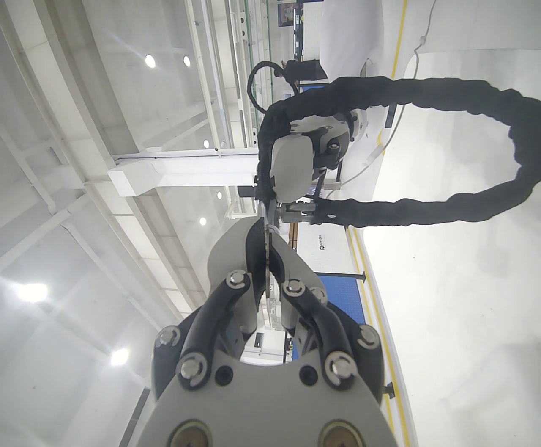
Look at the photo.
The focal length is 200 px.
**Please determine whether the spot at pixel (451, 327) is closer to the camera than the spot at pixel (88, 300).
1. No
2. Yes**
2. Yes

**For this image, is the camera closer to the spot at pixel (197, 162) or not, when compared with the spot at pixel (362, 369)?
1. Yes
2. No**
2. No

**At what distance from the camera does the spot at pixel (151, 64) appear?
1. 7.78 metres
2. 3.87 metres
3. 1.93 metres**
2. 3.87 metres

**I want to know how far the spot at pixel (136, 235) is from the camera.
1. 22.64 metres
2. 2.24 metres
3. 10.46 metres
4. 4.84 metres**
4. 4.84 metres

